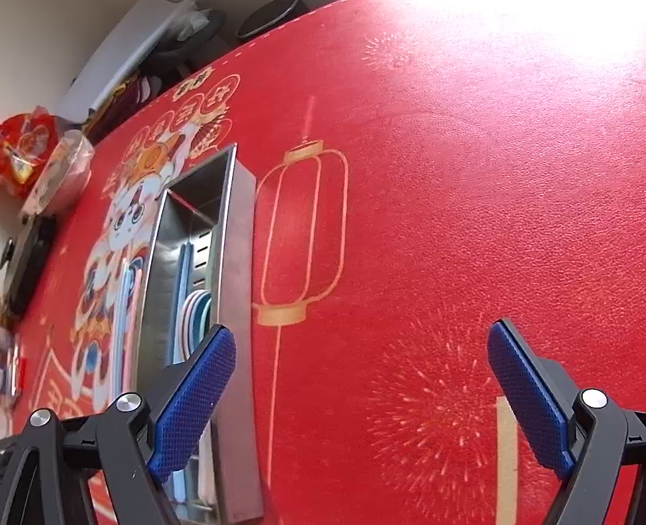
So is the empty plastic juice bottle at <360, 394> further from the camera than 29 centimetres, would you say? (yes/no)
The camera can't see the empty plastic juice bottle from here.
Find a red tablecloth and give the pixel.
<535, 173>
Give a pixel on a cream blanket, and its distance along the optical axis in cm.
The camera can't see the cream blanket from here.
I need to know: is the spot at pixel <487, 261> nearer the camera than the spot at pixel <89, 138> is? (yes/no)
yes
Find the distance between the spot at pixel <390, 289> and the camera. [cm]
20 centimetres from the camera.
